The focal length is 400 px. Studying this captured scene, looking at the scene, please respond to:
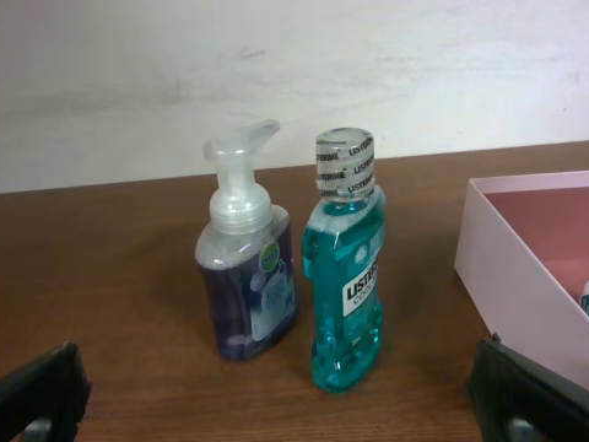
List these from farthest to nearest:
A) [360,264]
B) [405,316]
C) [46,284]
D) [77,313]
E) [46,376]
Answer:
[46,284], [77,313], [405,316], [360,264], [46,376]

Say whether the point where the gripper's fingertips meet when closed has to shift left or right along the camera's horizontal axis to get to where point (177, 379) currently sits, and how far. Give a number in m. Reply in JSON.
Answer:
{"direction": "left", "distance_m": 0.084}

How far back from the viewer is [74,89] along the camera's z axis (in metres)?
0.56

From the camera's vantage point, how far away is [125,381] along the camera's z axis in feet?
0.97

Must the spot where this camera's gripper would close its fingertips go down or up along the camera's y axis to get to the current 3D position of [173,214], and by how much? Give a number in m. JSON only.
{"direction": "up", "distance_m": 0.043}

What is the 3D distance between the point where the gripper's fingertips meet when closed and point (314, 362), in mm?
185

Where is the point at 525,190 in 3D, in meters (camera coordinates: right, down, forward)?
(0.194, -0.025, 0.339)

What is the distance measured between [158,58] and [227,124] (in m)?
0.13

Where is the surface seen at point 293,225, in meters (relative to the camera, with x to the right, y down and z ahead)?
(-0.001, 0.005, 0.473)

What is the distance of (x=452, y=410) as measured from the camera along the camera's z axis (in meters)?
0.26

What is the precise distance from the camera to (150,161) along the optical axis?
0.62 meters

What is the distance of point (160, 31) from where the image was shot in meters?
0.53

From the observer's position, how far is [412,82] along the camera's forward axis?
57.2cm

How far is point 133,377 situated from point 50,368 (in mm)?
246

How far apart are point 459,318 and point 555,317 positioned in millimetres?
108

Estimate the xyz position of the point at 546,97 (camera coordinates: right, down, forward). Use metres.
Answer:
(0.367, -0.180, 0.589)

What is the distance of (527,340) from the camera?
25.6 centimetres

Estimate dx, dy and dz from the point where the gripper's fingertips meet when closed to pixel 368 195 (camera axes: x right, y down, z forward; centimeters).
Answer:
(4.6, -4.8, 13.0)

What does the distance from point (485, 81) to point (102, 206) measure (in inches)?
22.58

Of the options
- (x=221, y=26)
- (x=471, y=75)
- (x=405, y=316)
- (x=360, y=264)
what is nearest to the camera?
(x=360, y=264)

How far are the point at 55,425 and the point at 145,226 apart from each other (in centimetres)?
44.0

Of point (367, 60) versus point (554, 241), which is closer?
point (554, 241)

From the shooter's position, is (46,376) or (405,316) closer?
(46,376)

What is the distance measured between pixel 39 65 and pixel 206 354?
486 millimetres

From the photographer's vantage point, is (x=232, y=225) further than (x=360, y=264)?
Yes

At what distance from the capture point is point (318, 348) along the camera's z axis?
10.20 inches

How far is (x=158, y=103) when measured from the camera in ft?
1.88
